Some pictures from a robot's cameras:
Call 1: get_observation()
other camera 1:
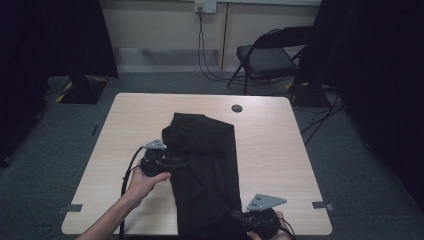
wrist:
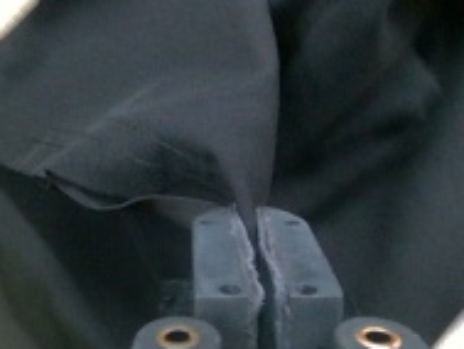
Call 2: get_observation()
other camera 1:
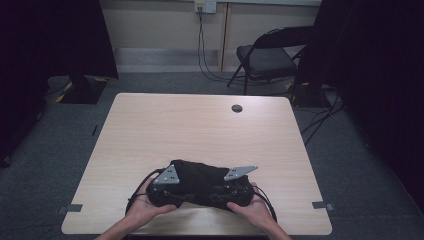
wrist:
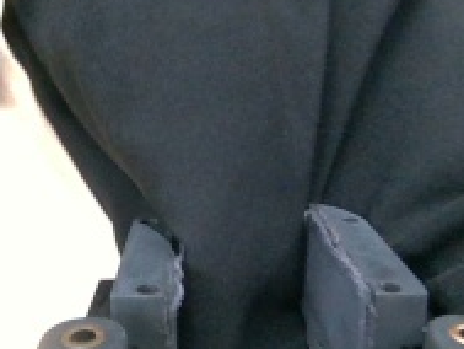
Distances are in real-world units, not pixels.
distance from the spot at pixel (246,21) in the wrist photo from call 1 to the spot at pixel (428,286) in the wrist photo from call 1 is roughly 10.7 centimetres
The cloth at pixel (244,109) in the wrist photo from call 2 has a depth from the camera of 10.7 centimetres.
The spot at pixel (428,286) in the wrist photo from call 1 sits 18.1 centimetres from the camera.
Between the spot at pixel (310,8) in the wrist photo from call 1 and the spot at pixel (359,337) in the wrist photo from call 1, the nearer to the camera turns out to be the spot at pixel (359,337) in the wrist photo from call 1.
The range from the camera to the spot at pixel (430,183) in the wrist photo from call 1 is 19.3 centimetres.
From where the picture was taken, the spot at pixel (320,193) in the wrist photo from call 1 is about 19.4 centimetres away.
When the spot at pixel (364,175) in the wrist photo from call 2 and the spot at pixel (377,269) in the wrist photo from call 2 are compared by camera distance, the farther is the spot at pixel (364,175) in the wrist photo from call 2.
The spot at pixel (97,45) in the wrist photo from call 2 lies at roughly 11.4 centimetres from the camera.
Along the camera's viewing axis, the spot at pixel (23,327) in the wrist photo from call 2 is 15.7 centimetres out.
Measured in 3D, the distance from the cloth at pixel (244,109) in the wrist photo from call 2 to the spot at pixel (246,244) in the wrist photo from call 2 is 2.6 centimetres.
